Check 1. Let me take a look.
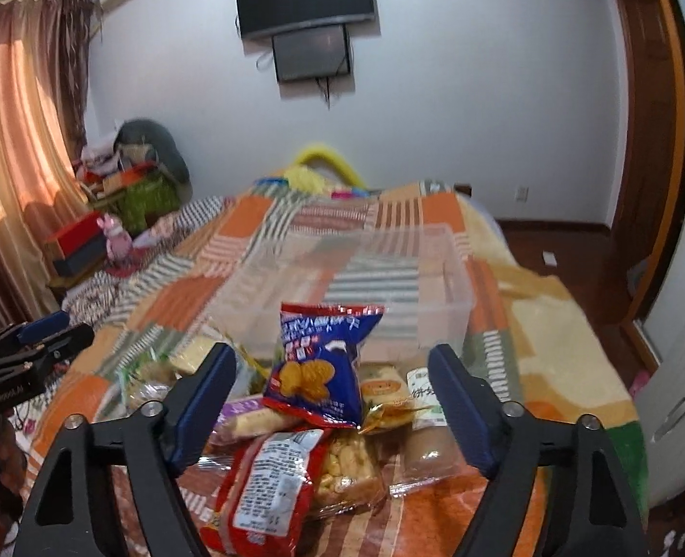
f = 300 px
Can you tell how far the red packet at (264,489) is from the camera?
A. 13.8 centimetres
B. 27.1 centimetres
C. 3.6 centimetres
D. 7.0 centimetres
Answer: A
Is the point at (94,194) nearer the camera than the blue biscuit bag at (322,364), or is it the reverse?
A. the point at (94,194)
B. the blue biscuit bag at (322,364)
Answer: B
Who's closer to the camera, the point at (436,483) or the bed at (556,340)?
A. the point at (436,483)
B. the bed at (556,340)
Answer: A
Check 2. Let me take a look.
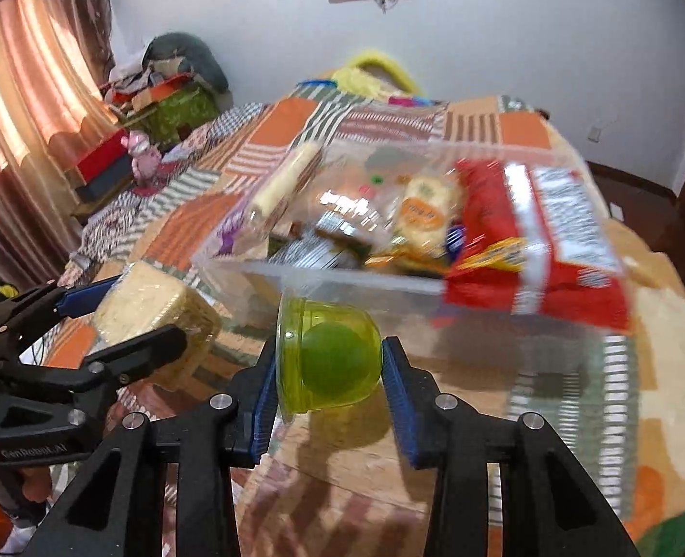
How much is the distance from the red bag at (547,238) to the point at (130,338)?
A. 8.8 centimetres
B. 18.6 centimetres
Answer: B
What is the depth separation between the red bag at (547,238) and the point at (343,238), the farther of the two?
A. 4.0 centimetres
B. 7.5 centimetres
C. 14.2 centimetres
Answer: B
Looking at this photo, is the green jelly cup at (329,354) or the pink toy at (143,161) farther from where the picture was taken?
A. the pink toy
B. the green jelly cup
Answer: A
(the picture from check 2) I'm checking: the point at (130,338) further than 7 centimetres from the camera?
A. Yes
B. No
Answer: A
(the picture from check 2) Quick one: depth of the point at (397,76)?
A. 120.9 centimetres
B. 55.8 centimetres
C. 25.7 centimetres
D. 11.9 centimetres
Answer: A
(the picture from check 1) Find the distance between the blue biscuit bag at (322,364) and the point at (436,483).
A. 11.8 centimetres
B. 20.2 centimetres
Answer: A
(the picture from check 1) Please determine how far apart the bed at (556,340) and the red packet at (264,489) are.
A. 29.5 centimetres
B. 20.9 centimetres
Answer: A
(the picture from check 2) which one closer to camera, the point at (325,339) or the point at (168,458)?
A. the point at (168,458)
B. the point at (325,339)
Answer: A
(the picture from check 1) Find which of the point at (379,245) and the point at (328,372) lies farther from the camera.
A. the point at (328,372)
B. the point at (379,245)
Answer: B
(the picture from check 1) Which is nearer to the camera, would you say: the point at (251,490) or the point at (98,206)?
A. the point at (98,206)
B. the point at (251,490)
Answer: B
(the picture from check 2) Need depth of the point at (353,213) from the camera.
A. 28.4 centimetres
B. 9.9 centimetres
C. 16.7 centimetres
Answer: C
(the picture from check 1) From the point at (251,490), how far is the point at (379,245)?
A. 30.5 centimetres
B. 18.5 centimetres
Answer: A
